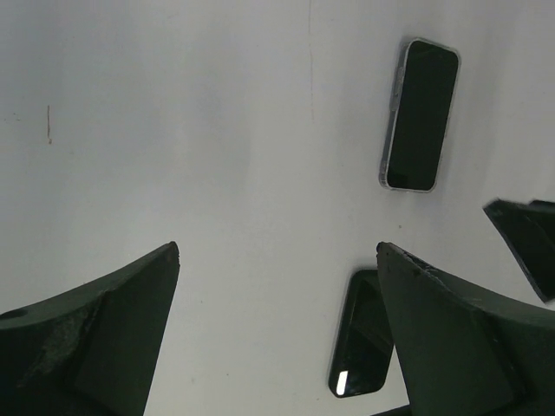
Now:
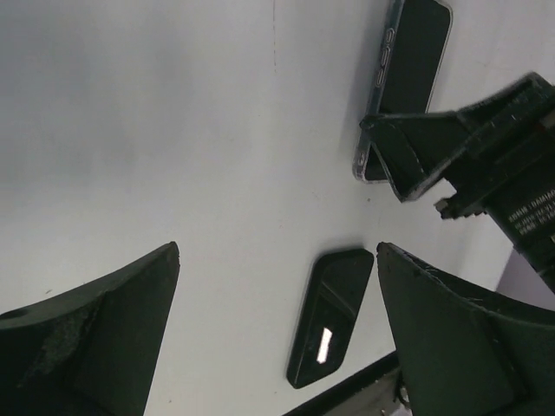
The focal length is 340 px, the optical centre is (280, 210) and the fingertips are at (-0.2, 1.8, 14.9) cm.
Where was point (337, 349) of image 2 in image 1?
[377, 369]
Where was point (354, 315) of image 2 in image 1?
[389, 347]
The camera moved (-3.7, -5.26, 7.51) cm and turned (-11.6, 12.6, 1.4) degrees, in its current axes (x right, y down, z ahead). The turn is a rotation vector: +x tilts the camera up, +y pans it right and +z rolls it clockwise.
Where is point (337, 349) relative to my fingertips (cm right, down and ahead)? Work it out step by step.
Match in image 1: (377, 369)
Lens distortion: small
Without the rotation = (377, 369) rotated by (11.6, -12.6, -1.4) degrees = (298, 286)
Shift in y = 286 − 349 = -63 px
Pixels from centre = 286 − 210 = 76 px
Depth = (focal length × move down − pixels from centre × move ahead) ÷ shift = (340 × (-5.26) − 76 × 7.51) ÷ (-63) = (-1788.4 − 570.76) ÷ (-63) = -2359.16 ÷ (-63) = 37.4 cm
Right of the camera = (x − centre x) × depth ÷ focal length = (337 − 280) × 37.4 ÷ 340 = 6.3 cm
Down from the camera = (y − centre y) × depth ÷ focal length = (349 − 210) × 37.4 ÷ 340 = 15.3 cm
From the fingertips = (right, down, depth) − fingertips = (6.3, 15.3, 37.4) − (-0.2, 1.8, 14.9) = (6.5, 13.5, 22.5) cm
Between the fingers? no
